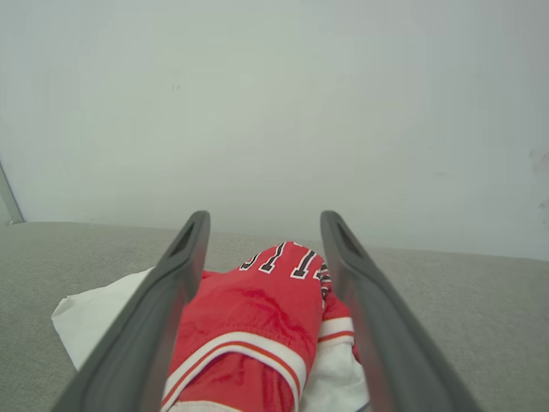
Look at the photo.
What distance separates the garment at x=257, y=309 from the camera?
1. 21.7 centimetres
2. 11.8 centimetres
1.
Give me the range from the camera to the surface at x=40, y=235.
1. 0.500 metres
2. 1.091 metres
1.
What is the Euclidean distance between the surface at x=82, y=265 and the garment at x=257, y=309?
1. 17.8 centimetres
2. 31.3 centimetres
2.
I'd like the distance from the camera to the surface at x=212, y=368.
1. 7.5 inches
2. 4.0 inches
1.
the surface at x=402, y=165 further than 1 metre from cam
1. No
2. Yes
1.
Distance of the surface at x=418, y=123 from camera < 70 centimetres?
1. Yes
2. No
1.
